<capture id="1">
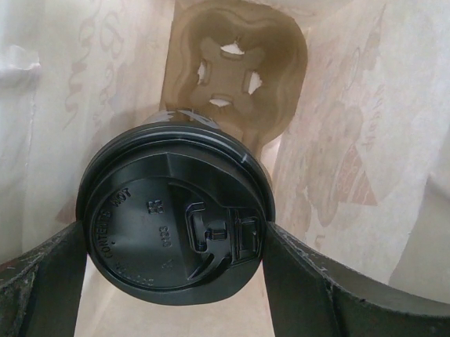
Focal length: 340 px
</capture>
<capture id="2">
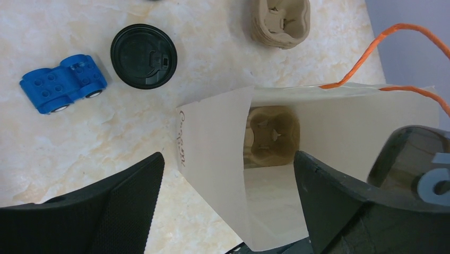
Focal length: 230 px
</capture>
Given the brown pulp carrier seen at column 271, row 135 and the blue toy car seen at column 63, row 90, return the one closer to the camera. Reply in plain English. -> Closer: the blue toy car
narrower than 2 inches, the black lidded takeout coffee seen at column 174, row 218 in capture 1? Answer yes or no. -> no
